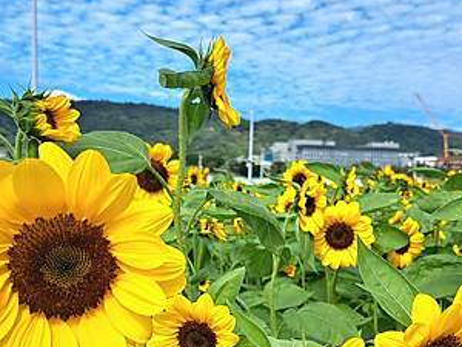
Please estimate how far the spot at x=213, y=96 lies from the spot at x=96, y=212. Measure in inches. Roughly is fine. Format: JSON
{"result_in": 16}
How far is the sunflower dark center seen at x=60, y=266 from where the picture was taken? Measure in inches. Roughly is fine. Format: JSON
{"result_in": 31}
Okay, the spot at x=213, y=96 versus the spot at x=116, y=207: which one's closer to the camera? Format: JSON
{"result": "spot at x=116, y=207"}
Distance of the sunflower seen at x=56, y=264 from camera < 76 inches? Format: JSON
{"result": true}
